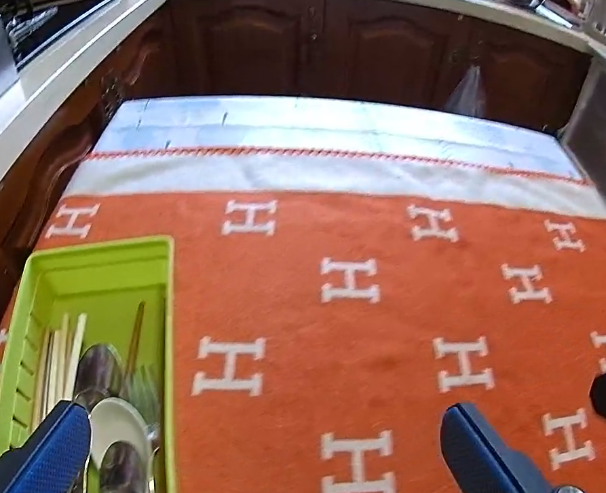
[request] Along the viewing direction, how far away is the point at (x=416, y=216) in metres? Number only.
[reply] 0.399
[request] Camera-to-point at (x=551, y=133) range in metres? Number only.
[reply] 1.078
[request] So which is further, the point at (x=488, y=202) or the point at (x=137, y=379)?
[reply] point at (x=488, y=202)
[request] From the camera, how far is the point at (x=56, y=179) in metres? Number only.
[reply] 0.457
